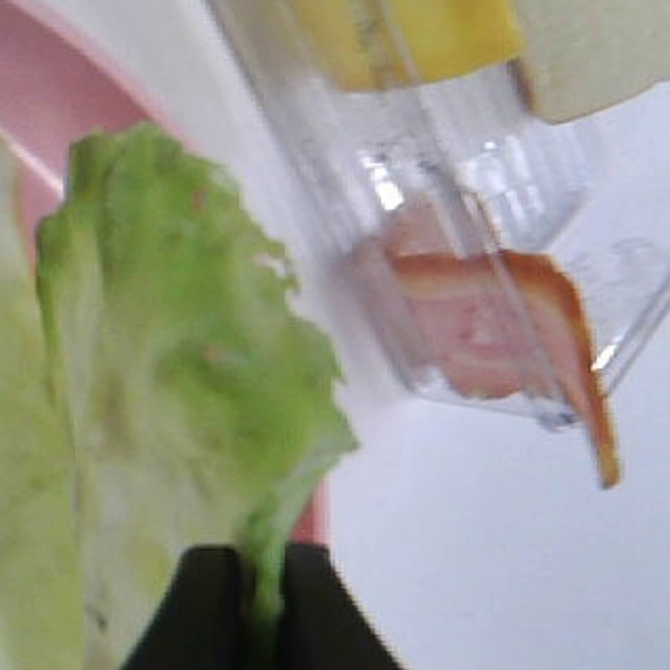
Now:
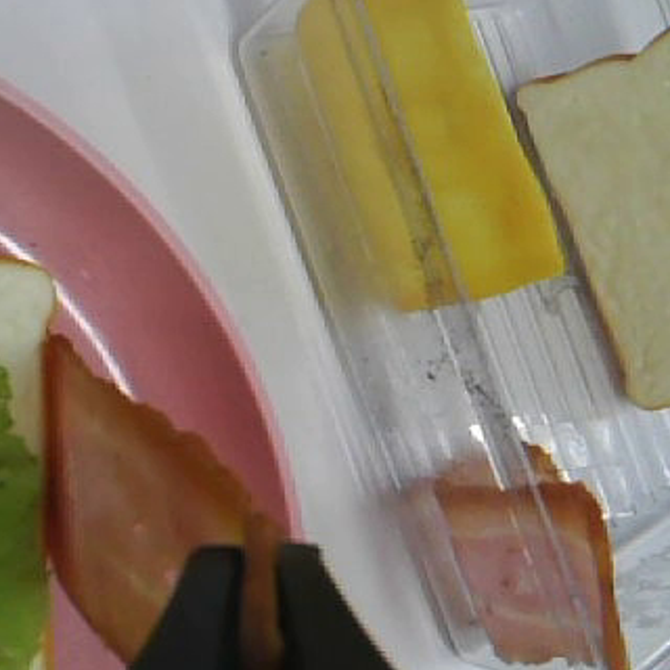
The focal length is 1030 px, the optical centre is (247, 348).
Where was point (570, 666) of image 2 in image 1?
[529, 399]
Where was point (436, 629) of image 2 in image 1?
[391, 371]
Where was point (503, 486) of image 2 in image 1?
[461, 256]
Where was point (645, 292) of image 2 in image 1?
[553, 11]
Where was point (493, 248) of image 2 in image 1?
[445, 30]
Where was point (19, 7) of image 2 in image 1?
out of view
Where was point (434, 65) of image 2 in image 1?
out of view
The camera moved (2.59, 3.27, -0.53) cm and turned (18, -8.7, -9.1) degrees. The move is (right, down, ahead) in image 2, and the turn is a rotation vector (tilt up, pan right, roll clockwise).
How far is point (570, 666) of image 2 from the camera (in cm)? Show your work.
Match in image 1: (529, 399)
Lens distortion: small
Without the rotation = (529, 399) rotated by (-18, 8.7, 9.1) degrees = (695, 818)
Disparity in y = 818 - 666 = 152 px
Pixels from centre = 818 - 348 = 470 px
Depth = (focal length × move down - pixels from centre × move ahead) / disparity = (1030 × 3.27 - 470 × (-0.53)) / 152 = (3368.1 - (-249.1)) / 152 = 3617.2 / 152 = 23.8 cm
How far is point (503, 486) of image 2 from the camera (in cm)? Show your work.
Match in image 1: (461, 256)
Lens distortion: small
Without the rotation = (461, 256) rotated by (-18, 8.7, 9.1) degrees = (626, 638)
Disparity in y = 638 - 486 = 152 px
Pixels from centre = 638 - 348 = 290 px
Depth = (focal length × move down - pixels from centre × move ahead) / disparity = (1030 × 3.27 - 290 × (-0.53)) / 152 = (3368.1 - (-153.7)) / 152 = 3521.8 / 152 = 23.2 cm
